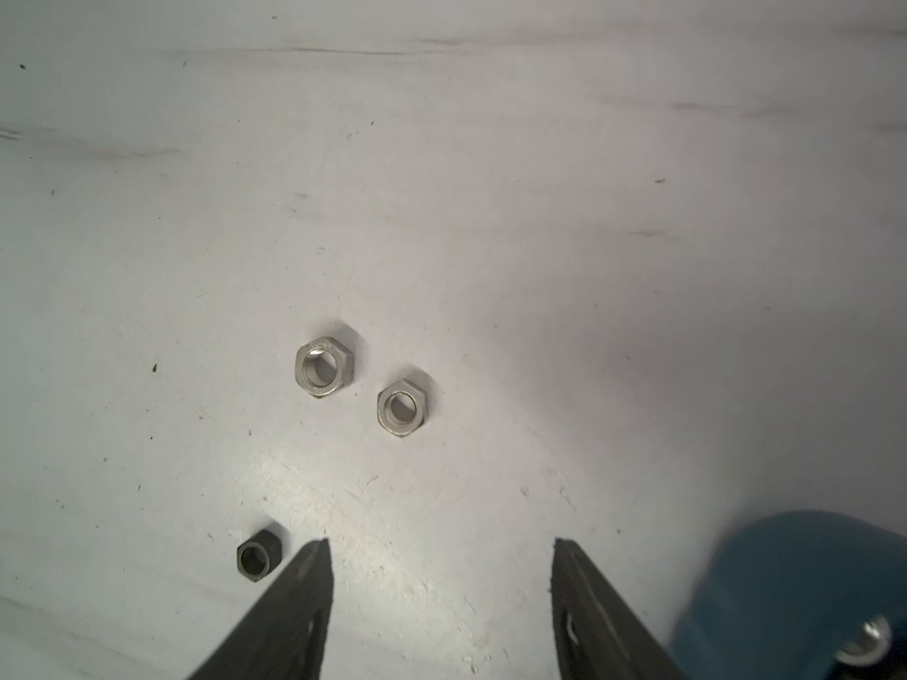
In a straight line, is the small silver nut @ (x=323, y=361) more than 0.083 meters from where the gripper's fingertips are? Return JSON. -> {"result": true}
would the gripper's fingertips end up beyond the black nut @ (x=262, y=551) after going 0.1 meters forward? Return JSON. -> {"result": true}
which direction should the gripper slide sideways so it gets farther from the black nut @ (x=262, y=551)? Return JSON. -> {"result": "right"}
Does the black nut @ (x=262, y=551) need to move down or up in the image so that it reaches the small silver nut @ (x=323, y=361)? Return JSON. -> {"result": "up"}
